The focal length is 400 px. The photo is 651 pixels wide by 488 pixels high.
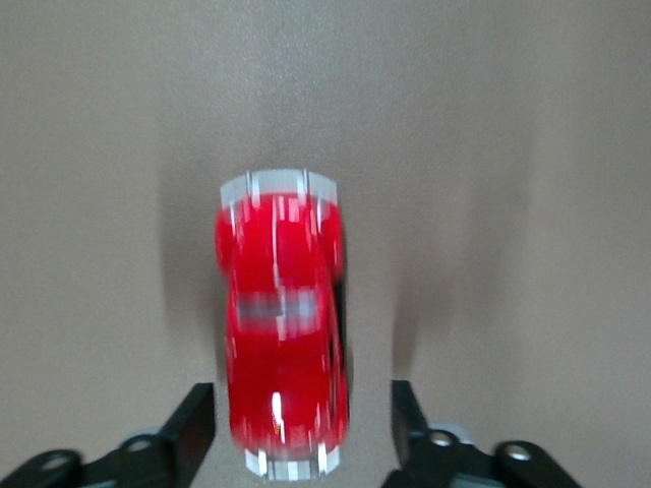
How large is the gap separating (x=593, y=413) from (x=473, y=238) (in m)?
0.09

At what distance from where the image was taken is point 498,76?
149 millimetres

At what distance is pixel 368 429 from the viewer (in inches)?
6.59

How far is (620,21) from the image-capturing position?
146 mm

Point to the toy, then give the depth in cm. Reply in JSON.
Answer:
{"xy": [283, 346], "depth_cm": 12.4}

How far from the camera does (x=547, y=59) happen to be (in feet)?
0.48

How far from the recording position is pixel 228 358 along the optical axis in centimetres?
13.0

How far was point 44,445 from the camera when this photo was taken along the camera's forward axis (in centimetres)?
16.7

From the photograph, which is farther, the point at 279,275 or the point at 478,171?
the point at 478,171

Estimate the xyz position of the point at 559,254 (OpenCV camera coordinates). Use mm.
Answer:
(93, 3, 158)

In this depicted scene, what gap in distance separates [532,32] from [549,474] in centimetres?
14.7

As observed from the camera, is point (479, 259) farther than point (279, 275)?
Yes

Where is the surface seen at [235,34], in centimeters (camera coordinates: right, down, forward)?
(-3.5, -8.0, 14.5)

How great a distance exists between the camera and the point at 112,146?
0.494ft

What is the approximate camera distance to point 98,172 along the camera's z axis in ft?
0.50

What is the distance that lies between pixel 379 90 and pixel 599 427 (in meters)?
0.17

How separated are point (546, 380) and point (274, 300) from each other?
0.12m
